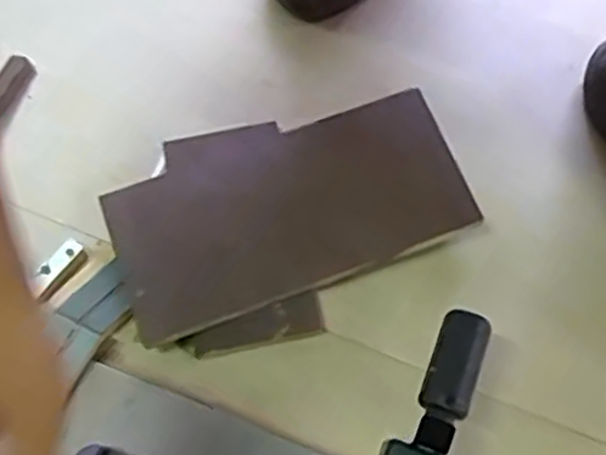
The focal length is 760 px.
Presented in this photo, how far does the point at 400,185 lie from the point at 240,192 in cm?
14.0

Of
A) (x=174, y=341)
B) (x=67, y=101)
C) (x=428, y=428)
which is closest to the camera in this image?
(x=428, y=428)

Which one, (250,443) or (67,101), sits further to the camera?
(67,101)

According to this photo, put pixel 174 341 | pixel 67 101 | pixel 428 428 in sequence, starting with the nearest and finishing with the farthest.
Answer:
pixel 428 428 < pixel 174 341 < pixel 67 101

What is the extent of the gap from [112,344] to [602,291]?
430 millimetres

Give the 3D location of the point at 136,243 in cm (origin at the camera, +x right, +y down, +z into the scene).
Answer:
(-14.0, 1.4, 64.0)

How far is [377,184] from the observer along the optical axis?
0.654 m

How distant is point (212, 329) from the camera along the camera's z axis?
2.046ft

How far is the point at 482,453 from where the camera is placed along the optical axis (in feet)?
1.985

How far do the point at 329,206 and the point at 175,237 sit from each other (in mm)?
134

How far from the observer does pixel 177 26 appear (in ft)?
2.646

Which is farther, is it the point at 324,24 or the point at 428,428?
the point at 324,24

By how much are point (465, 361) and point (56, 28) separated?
48.9 centimetres

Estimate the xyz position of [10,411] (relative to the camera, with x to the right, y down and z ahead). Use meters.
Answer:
(-0.123, 0.078, 0.320)

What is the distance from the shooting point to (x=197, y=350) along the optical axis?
2.068 ft

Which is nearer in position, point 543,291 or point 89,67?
point 543,291

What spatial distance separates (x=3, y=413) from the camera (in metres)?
0.318

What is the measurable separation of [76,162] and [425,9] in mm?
387

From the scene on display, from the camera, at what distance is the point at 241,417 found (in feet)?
2.115

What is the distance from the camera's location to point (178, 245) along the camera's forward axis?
0.642 metres

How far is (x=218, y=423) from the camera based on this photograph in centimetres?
63.3

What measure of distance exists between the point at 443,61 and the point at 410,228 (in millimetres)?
213

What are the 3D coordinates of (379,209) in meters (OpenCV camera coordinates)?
(0.065, -0.015, 0.648)
